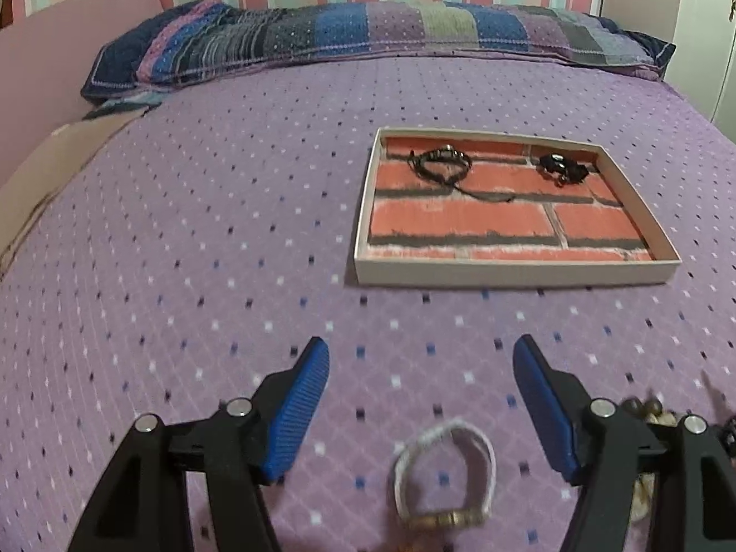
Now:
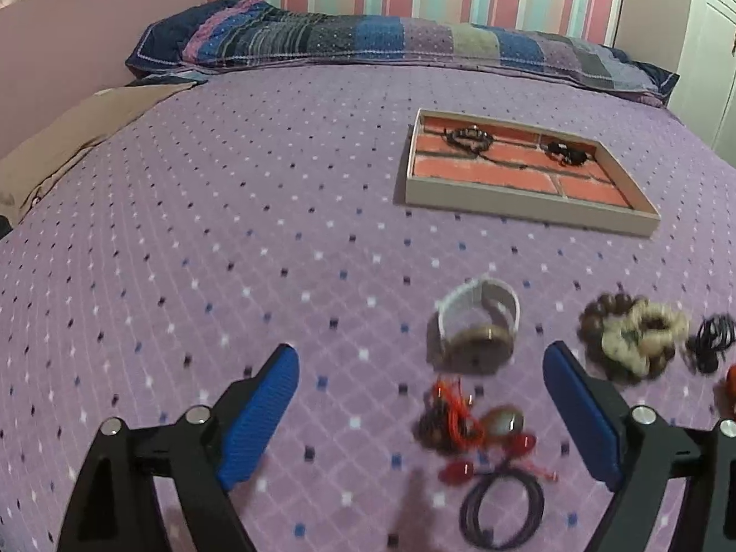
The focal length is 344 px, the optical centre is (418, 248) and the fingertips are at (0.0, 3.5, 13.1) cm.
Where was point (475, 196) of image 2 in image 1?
[446, 271]
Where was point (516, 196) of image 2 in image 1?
[499, 265]
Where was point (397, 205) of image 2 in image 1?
[349, 288]
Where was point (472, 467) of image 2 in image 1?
out of view
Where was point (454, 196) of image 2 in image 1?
[419, 275]
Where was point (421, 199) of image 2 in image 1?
[378, 279]
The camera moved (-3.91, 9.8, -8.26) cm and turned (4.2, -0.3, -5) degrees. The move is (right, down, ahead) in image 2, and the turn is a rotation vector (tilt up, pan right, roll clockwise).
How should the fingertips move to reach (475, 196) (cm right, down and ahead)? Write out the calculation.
Same point in image 1: (446, 271)
Lens distortion: small
Corrected for the turn = (446, 271) rotated by (-4.2, 0.3, 5) degrees = (445, 299)
Shift in y = 299 - 196 = 103 px
Pixels from centre = 299 - 248 = 51 px
Depth = (focal length * move down - pixels from centre * move ahead) / shift = (344 * 9.8 - 51 * (-8.26)) / 103 = (3371.2 - (-421.26)) / 103 = 3792.46 / 103 = 36.8 cm
Right of the camera: about 6.2 cm
Down from the camera: about -5.7 cm
Offset = (right, down, depth) - fingertips = (6.2, -5.7, 36.8) - (0.0, 3.5, 13.1) = (6.2, -9.2, 23.7) cm
Between the fingers? no
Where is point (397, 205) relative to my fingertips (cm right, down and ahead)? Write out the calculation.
Same point in image 1: (349, 288)
Lens distortion: small
Corrected for the turn = (349, 288) rotated by (-4.2, 0.3, 5) degrees = (346, 308)
Shift in y = 308 - 205 = 103 px
Pixels from centre = 308 - 248 = 60 px
Depth = (focal length * move down - pixels from centre * move ahead) / shift = (344 * 9.8 - 60 * (-8.26)) / 103 = (3371.2 - (-495.6)) / 103 = 3866.8 / 103 = 37.5 cm
Right of the camera = (x - centre x) * depth / focal length = (397 - 418) * 37.5 / 344 = -2.3 cm
Down from the camera = (y - centre y) * depth / focal length = (205 - 248) * 37.5 / 344 = -4.7 cm
Offset = (right, down, depth) - fingertips = (-2.3, -4.7, 37.5) - (0.0, 3.5, 13.1) = (-2.3, -8.2, 24.4) cm
Between the fingers? no
